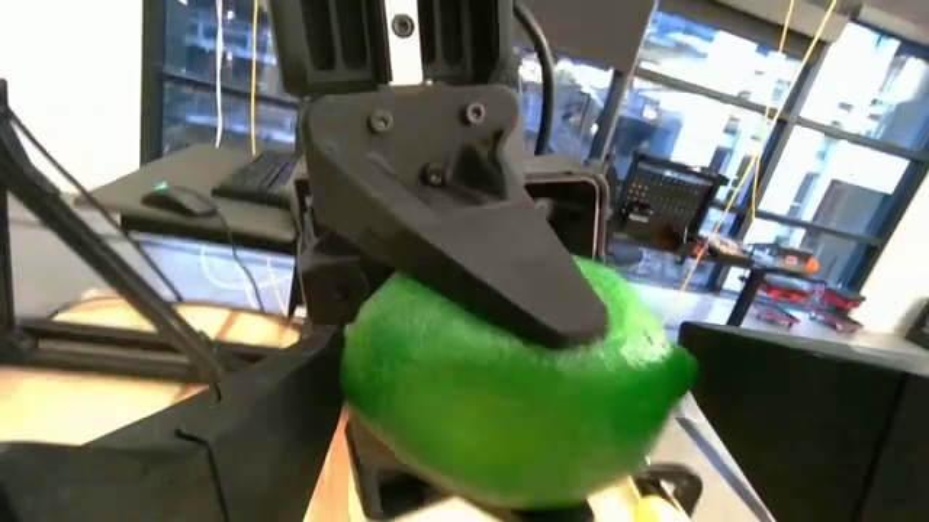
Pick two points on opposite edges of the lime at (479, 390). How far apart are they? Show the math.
Real size ≈ 7.1 cm
Edge pixels: (348, 404), (696, 367)
Size in pixels = √((696 - 348)² + (404 - 367)²) = 350 px
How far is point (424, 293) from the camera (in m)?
0.10
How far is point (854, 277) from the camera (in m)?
4.29
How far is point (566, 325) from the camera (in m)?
0.08
